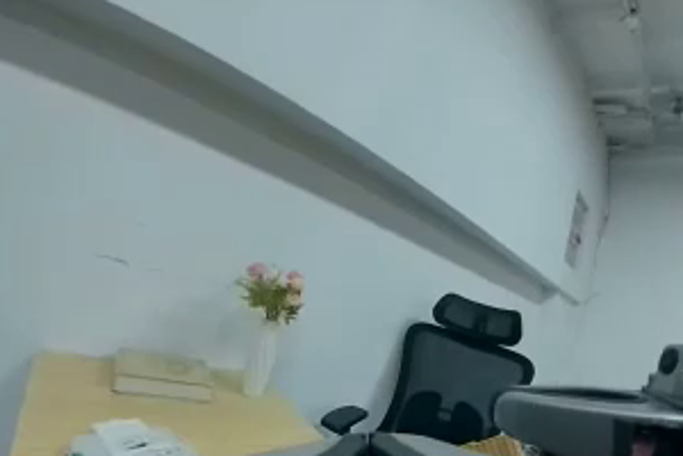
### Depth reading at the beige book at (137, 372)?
0.643 m.

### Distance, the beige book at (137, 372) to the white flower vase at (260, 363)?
0.296 m.

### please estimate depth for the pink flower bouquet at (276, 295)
0.806 m.

